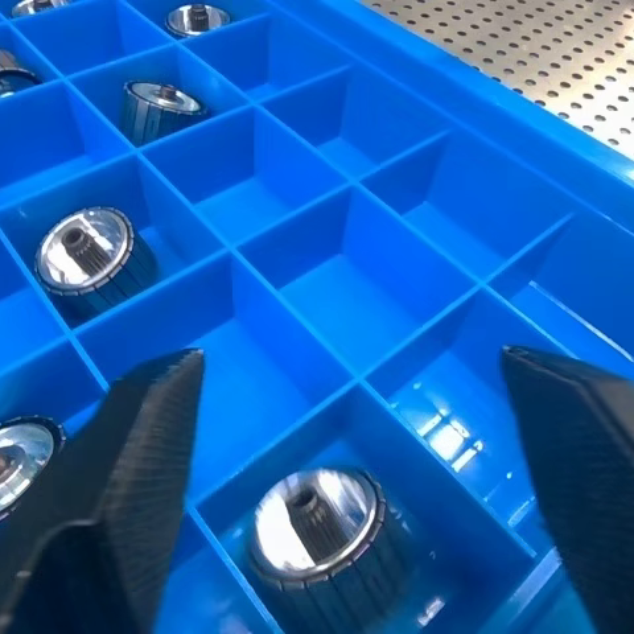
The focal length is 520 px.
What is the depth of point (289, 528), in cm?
12.3
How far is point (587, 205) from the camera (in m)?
0.17
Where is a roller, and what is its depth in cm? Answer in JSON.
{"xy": [316, 525], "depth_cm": 12.2}
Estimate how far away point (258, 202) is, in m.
0.21
